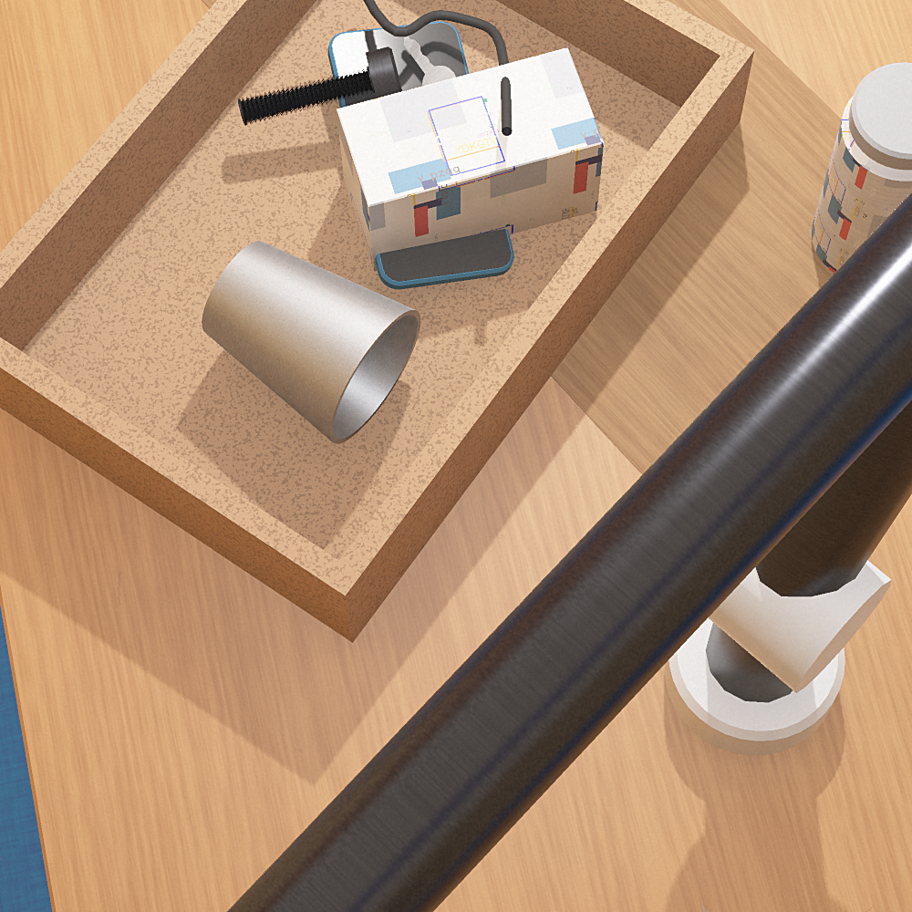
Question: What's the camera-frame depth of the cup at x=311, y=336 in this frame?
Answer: Close to 1.2 m.

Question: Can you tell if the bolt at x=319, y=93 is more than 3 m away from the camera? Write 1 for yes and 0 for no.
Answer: 0

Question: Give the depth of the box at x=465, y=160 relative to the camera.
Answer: That's 1.2 m.

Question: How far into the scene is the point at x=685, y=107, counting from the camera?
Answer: Roughly 1.3 m.

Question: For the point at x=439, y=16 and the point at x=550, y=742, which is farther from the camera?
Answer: The point at x=439, y=16, it's more distant.

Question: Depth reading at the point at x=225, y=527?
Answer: The depth is 1.2 m.

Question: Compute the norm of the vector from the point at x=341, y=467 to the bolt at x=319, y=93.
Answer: Estimated: 0.2 m.

